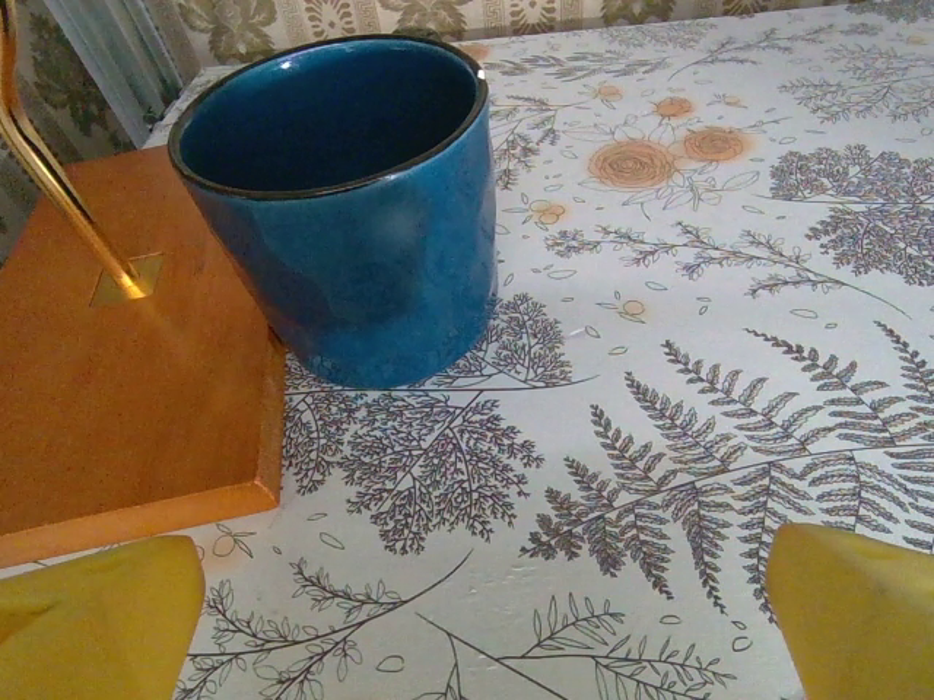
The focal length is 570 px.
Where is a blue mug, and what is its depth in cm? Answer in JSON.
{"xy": [342, 204], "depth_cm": 13.6}
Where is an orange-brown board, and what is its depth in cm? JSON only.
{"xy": [110, 374], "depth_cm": 20.1}
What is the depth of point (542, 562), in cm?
15.7
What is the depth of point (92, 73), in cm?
37.9
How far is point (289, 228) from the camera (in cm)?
14.1
